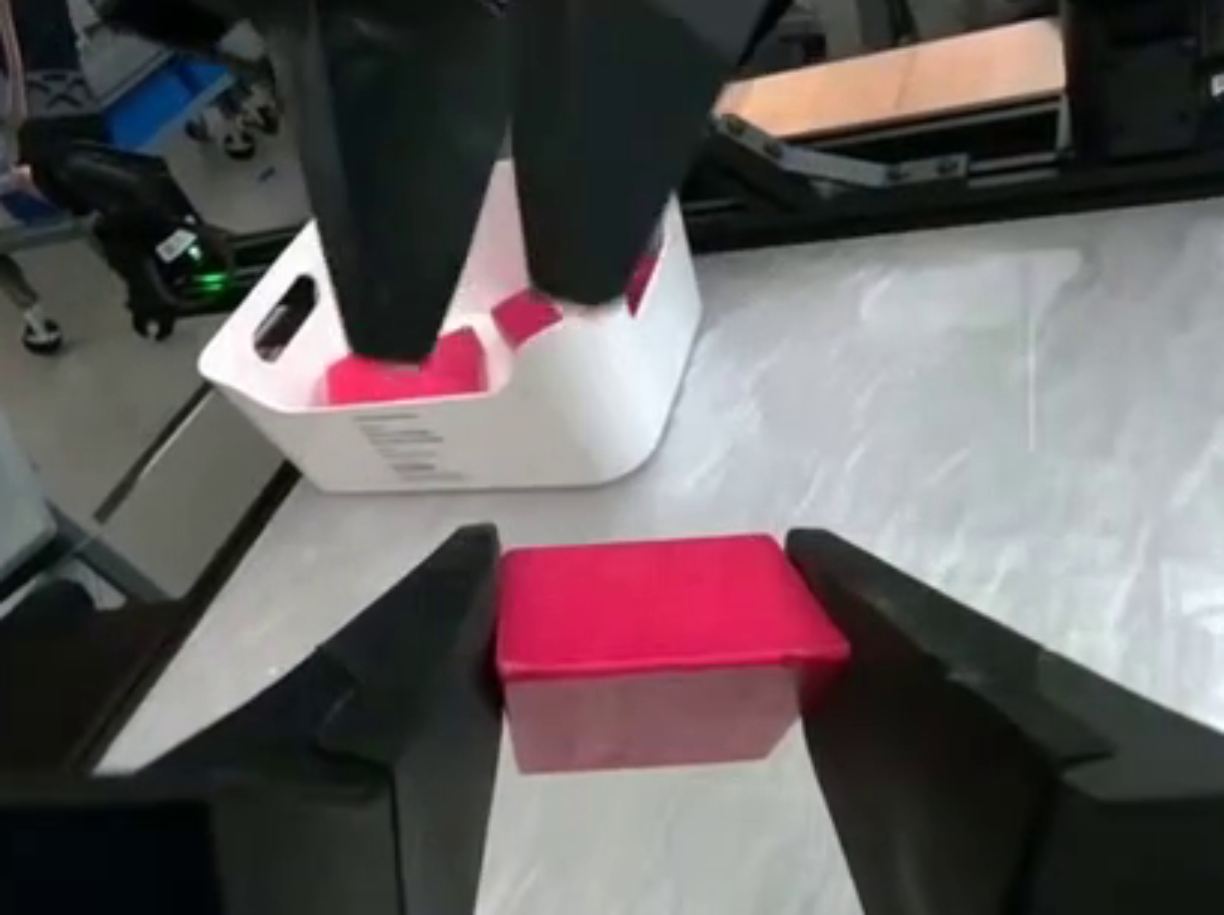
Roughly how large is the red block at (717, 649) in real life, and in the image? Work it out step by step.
Physical size: about 3.1 cm
Opposite edges: (495, 663), (847, 641)
Size in pixels = sqrt((847 - 495)^2 + (663 - 641)^2) = 353 px
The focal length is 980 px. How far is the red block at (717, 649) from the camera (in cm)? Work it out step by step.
Distance = focal length * physical size / size in pixels = 980 * 3.1 / 353 = 8.6 cm
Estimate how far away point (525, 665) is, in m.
0.08
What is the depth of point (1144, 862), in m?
0.05
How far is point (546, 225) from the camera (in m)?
0.11
